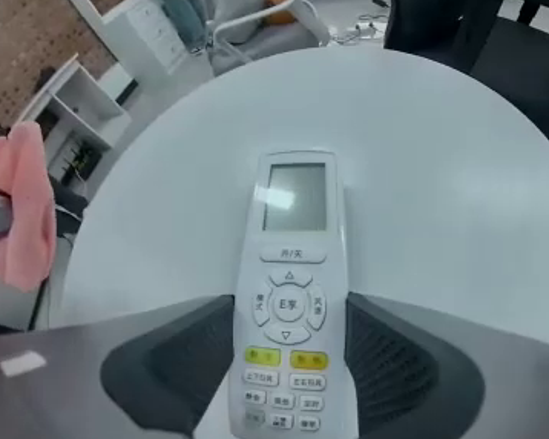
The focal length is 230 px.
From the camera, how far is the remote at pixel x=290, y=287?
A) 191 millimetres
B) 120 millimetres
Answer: B
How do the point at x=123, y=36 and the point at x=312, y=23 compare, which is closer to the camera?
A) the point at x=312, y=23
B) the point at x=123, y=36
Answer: A
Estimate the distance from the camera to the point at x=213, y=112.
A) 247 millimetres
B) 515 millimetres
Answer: A
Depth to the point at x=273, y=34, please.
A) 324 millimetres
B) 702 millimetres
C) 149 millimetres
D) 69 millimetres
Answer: B
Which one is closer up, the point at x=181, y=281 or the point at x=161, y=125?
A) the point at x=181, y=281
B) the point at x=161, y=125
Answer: A
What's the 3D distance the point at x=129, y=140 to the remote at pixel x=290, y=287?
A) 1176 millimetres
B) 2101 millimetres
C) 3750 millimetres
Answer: B
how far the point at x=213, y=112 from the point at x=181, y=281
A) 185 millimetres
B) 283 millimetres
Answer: A
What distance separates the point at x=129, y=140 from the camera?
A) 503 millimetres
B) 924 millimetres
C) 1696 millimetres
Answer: C
